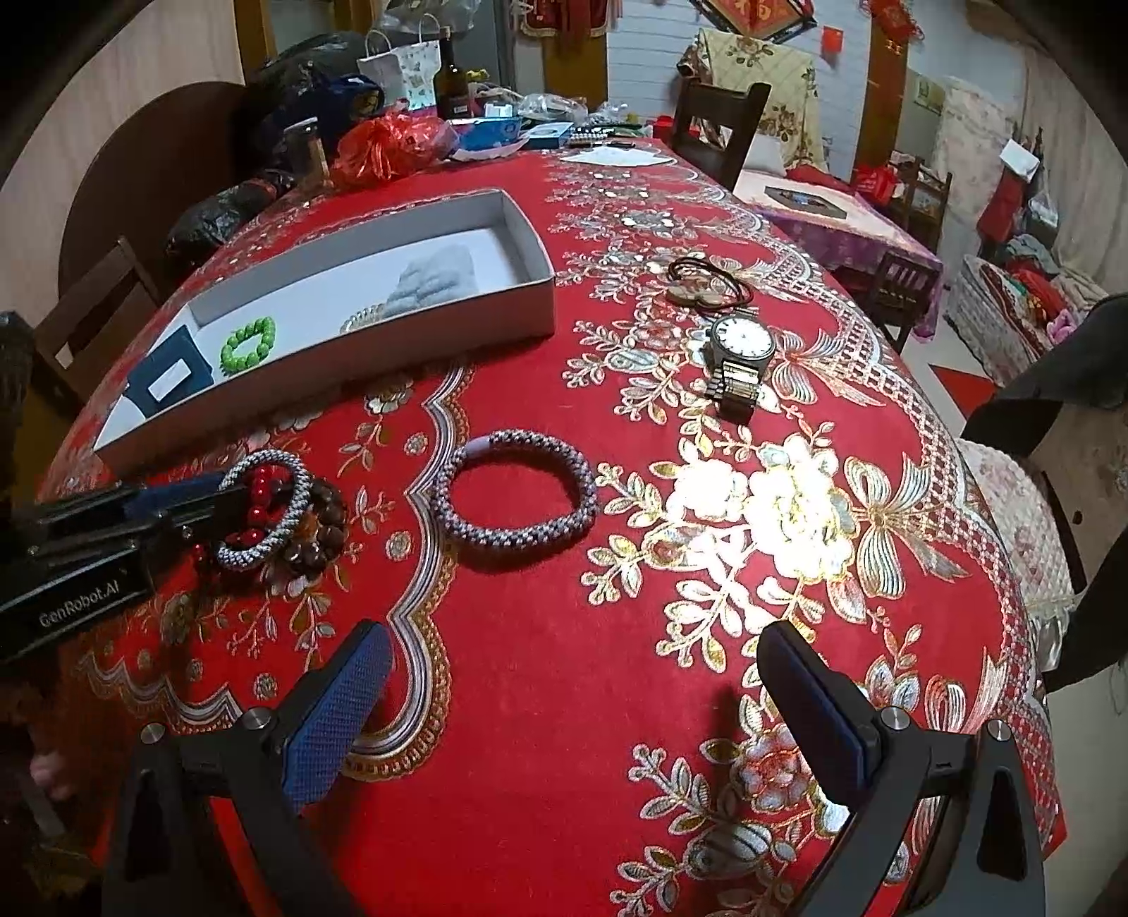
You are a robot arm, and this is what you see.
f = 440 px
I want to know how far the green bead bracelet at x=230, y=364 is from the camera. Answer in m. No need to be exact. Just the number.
0.23
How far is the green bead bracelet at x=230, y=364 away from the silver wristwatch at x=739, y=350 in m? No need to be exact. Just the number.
0.32
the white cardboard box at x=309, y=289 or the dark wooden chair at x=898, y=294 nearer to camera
white cardboard box
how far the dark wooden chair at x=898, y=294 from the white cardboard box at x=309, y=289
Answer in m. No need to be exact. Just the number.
1.79
